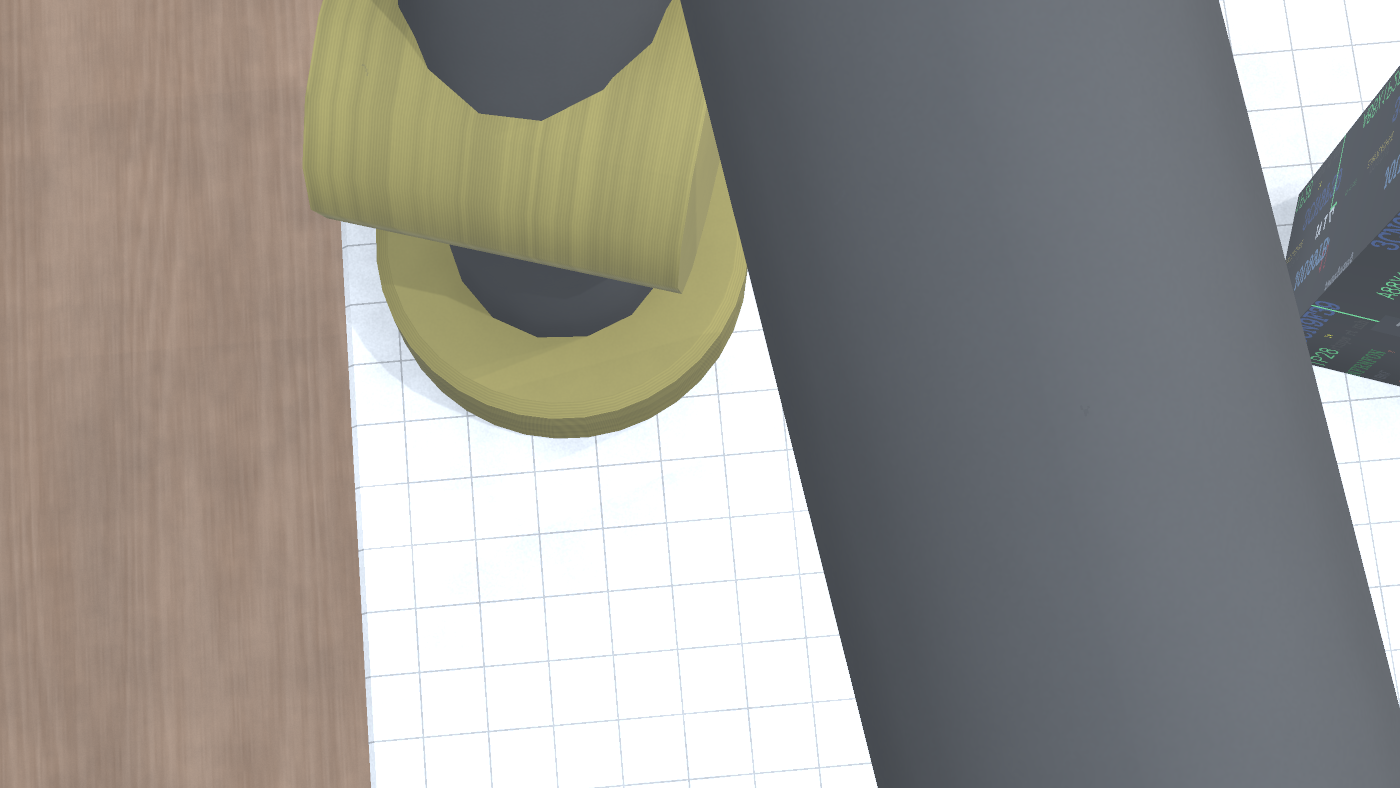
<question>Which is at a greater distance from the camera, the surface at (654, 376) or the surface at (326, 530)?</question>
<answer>surface at (326, 530)</answer>
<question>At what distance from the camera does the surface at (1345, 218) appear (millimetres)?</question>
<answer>651</answer>
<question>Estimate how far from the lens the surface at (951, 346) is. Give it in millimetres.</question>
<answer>267</answer>
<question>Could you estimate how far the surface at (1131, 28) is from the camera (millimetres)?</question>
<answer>269</answer>
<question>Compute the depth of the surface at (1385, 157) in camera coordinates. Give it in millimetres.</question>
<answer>617</answer>
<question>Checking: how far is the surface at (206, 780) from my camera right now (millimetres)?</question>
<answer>1568</answer>
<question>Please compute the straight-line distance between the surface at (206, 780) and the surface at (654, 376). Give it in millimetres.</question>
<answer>982</answer>
